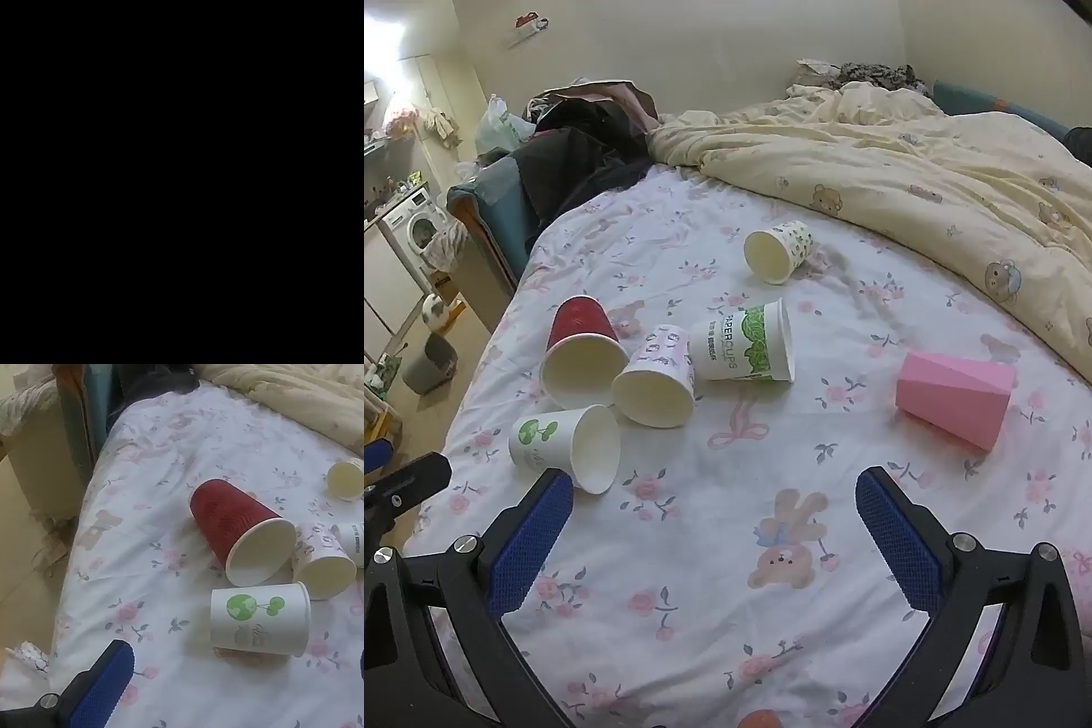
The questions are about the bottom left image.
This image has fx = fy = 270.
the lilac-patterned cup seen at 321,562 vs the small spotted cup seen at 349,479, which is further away small spotted cup
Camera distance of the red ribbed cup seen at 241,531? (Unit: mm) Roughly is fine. 243
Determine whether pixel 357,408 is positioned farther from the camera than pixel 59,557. No.
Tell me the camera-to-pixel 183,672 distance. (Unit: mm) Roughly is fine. 222
